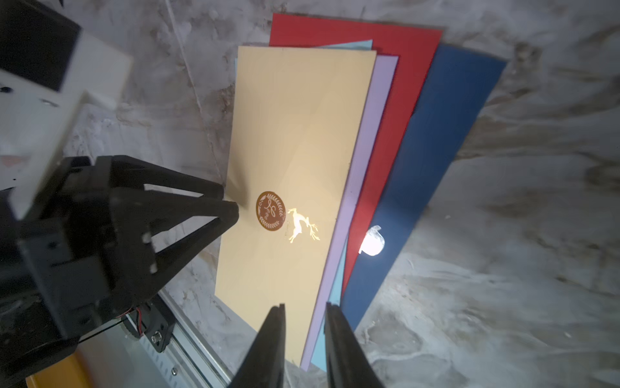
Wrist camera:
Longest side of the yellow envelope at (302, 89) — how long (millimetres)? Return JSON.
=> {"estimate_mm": 232}
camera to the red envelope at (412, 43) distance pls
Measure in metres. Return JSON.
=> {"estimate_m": 0.12}
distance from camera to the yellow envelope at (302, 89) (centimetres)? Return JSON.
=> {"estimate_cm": 15}
